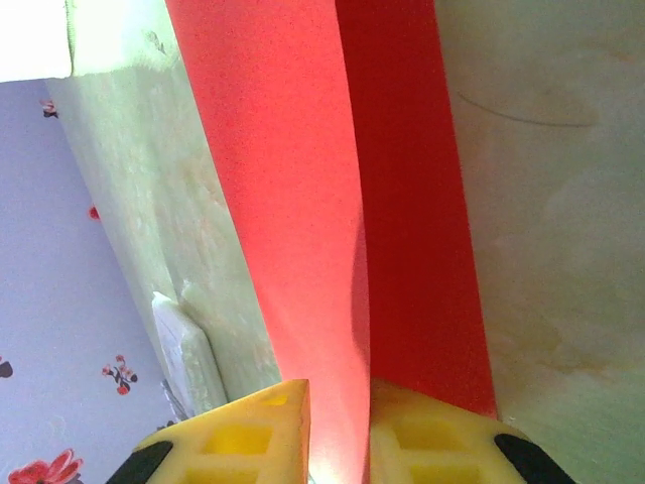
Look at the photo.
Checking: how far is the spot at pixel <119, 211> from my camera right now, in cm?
40.1 centimeters

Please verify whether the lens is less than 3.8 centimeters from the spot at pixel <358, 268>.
nope

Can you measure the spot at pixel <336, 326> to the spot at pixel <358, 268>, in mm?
28 millimeters

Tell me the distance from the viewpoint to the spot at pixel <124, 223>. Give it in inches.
15.9 inches

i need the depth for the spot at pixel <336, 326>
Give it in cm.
11.2 centimeters

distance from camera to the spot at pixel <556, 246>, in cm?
6.1 centimeters

